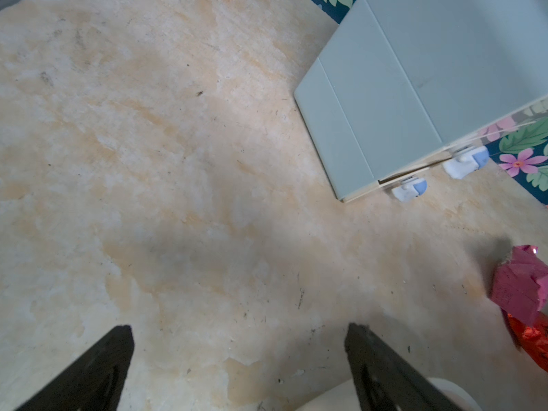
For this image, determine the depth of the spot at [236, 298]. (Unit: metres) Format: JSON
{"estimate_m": 0.184}
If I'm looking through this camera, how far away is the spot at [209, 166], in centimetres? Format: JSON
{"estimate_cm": 20.8}
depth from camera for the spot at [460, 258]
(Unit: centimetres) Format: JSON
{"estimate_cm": 32.2}
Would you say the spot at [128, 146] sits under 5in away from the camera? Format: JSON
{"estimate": false}
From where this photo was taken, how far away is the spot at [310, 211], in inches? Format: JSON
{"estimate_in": 9.5}
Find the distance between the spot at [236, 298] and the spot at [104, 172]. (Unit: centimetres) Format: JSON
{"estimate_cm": 14.1}
